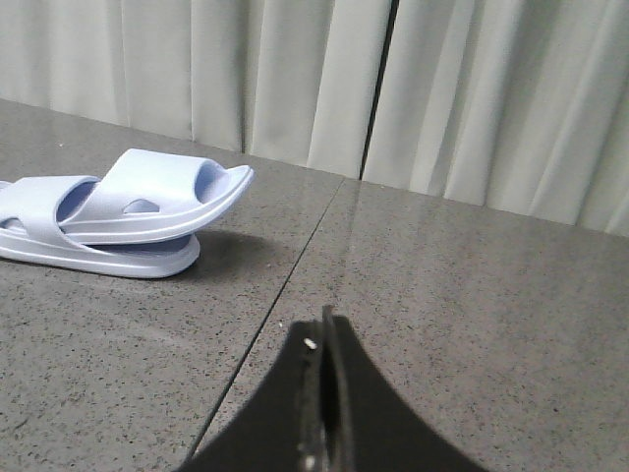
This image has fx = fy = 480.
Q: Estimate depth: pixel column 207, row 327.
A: I'd say 396 millimetres.
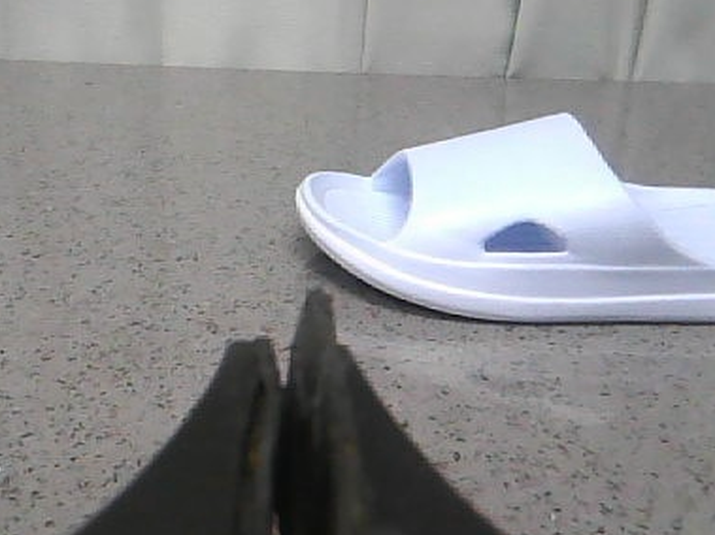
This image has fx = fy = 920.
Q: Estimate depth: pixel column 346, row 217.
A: I'd say 395 millimetres.
